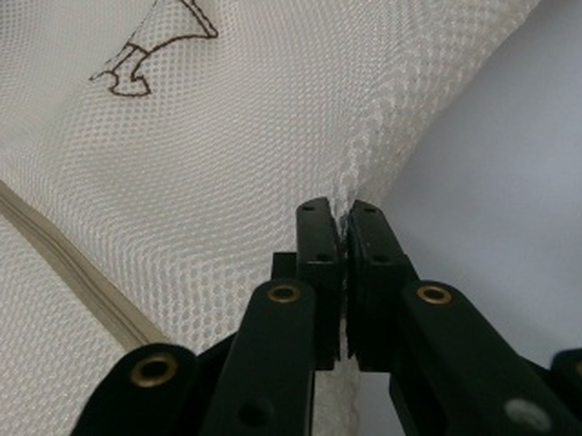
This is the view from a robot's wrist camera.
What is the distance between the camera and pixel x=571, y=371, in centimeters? 5.6 cm
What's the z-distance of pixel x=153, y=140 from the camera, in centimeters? 19.6 cm
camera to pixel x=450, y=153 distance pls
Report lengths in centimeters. 15.1 cm
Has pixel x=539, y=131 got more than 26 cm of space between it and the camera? no
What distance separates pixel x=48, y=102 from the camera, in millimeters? 242 mm
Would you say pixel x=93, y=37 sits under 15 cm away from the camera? no
